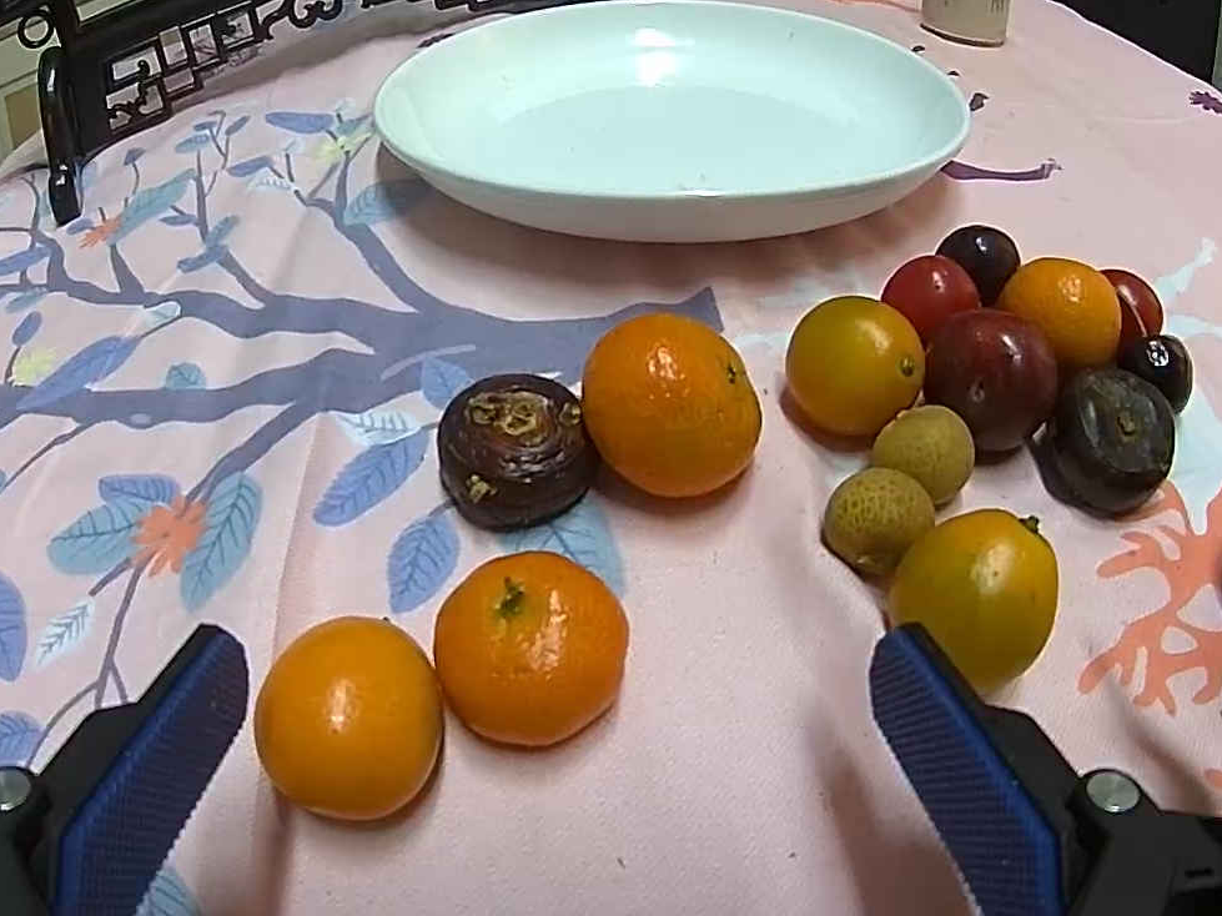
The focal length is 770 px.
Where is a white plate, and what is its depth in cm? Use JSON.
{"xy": [649, 121], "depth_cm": 33.7}
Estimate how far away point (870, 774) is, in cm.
12.9
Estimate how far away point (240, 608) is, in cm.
16.8
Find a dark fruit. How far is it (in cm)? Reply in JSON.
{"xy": [989, 370], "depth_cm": 17.0}
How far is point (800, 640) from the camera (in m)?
0.153
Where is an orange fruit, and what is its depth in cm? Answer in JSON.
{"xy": [531, 640], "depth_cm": 13.5}
